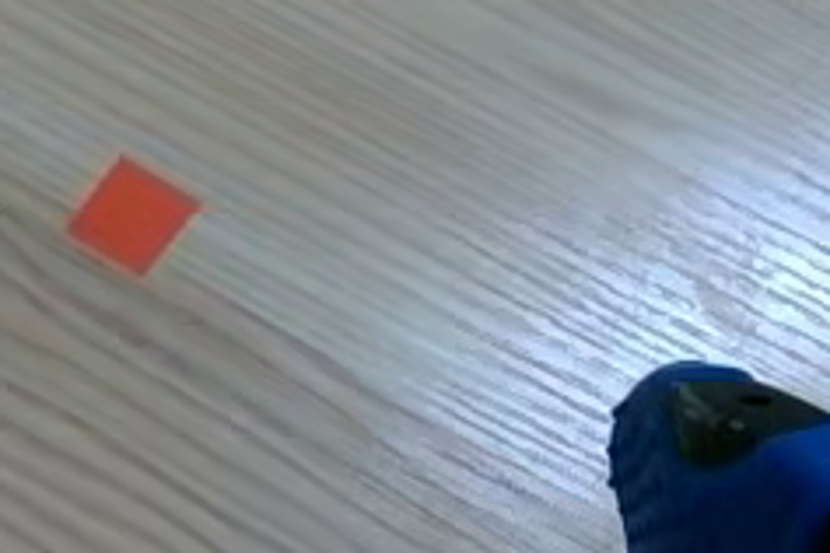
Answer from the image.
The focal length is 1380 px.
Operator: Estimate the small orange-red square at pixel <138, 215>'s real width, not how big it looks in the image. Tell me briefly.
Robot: About 2.0 centimeters across.
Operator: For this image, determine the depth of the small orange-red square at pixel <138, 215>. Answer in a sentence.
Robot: It's roughly 28.1 centimeters from the lens.
